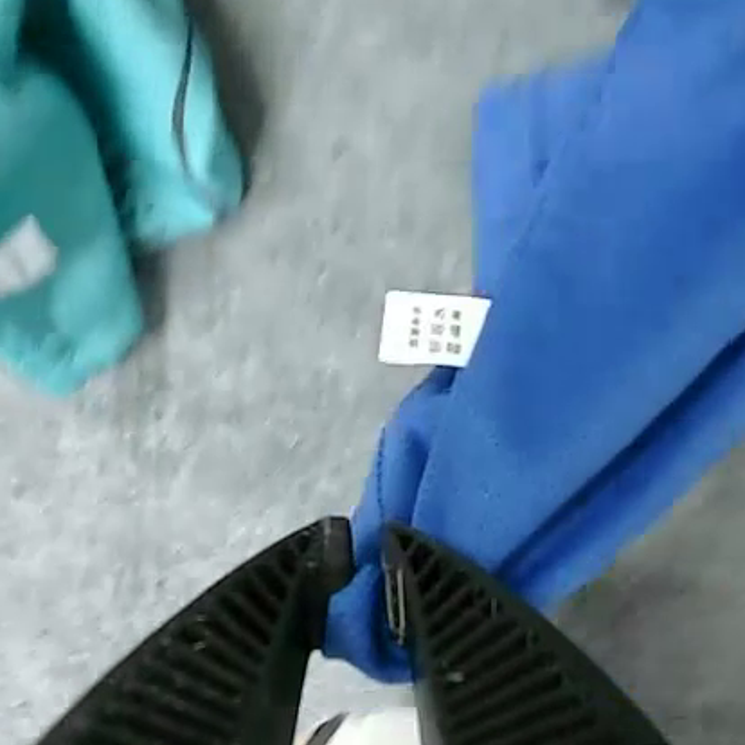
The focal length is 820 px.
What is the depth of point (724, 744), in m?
0.256
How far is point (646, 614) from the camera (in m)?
0.248
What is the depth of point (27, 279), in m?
0.202
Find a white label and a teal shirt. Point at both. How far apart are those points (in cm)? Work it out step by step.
White label: at (434, 330), depth ~ 23.1 cm
Teal shirt: at (18, 166), depth ~ 18.7 cm
Offset across the image ~ 10.2 cm
Depth offset = 23.1 - 18.7 = 4.4 cm
Distance = sqrt(offset across the image**2 + depth offset**2) = sqrt(10.2**2 + 4.4**2) = 11.1 cm
